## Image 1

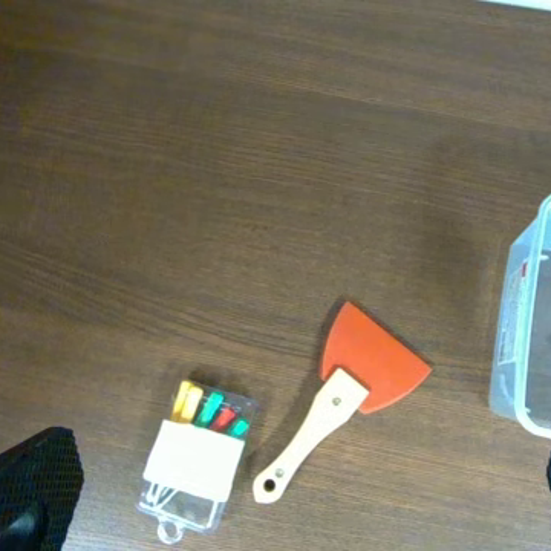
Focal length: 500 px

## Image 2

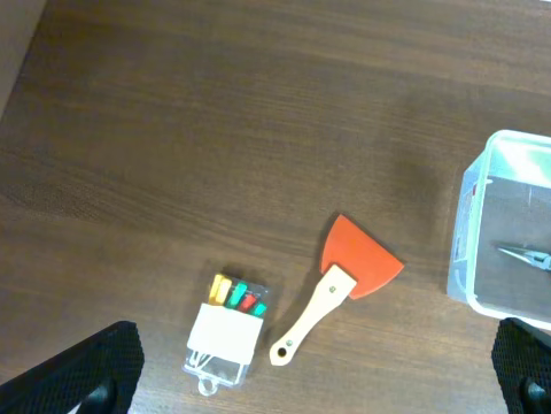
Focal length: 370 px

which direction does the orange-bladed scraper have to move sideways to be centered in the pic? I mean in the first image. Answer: left
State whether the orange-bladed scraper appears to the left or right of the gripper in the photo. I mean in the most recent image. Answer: right
